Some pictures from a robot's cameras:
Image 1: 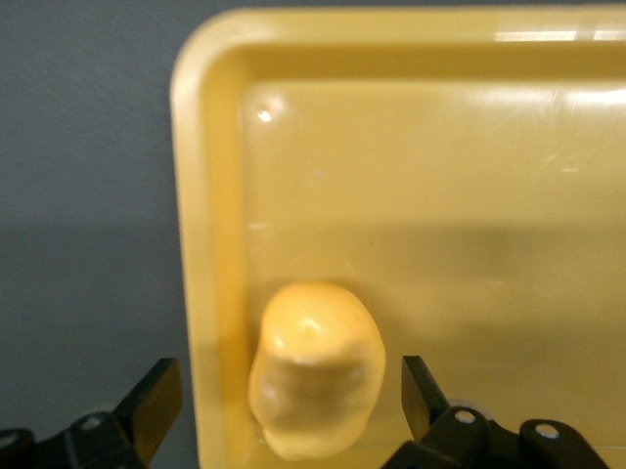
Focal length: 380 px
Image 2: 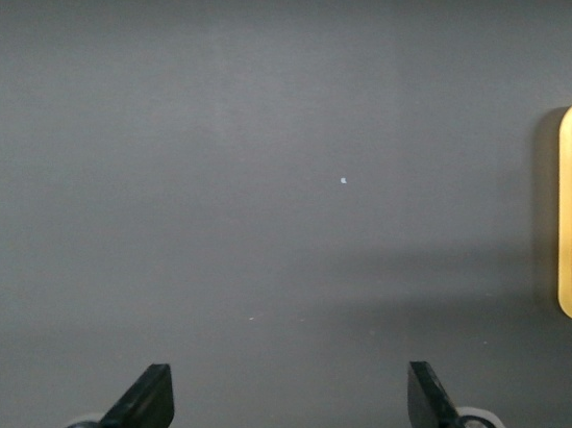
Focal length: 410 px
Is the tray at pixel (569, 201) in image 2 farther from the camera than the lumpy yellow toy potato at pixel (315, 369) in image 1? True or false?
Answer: true
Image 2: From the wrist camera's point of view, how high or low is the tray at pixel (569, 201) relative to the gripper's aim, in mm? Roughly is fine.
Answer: up: 76
